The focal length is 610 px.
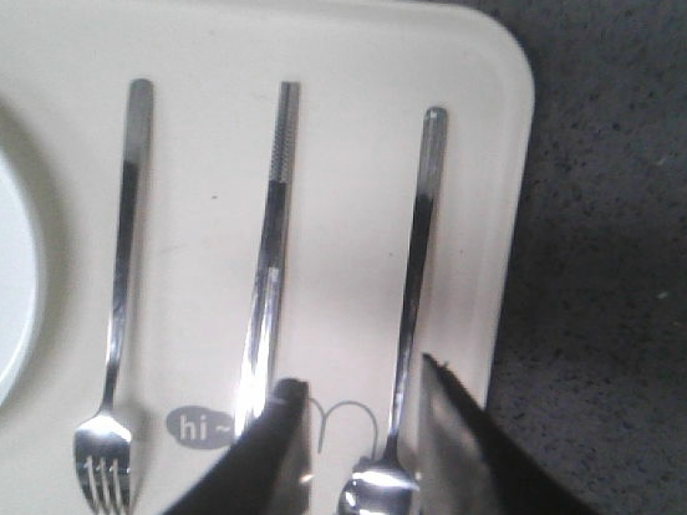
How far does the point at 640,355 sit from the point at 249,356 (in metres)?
0.156

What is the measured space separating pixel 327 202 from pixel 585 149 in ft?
0.343

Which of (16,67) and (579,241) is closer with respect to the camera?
(579,241)

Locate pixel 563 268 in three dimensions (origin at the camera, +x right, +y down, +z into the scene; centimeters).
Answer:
(8.7, 0.4, 24.3)

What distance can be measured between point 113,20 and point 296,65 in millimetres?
79

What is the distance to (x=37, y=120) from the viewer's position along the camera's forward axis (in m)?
0.264

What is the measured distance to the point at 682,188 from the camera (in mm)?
237

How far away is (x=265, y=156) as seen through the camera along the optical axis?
10.00 inches

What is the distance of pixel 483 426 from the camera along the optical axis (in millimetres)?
91

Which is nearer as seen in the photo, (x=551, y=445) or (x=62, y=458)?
(x=551, y=445)

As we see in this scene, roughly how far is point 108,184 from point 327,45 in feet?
0.356

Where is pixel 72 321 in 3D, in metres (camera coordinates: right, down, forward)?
(-0.115, 0.027, 0.264)

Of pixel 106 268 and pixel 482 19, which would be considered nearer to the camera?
pixel 482 19

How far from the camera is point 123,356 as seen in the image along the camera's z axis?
26.3cm

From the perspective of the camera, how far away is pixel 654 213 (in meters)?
0.239

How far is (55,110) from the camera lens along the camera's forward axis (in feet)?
0.862

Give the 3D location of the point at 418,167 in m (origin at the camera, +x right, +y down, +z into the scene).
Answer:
(0.030, -0.036, 0.246)

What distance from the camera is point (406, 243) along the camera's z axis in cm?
24.9

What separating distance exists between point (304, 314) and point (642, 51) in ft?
0.555

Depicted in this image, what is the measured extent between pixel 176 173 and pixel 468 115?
12.3cm

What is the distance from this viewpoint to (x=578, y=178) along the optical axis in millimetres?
242
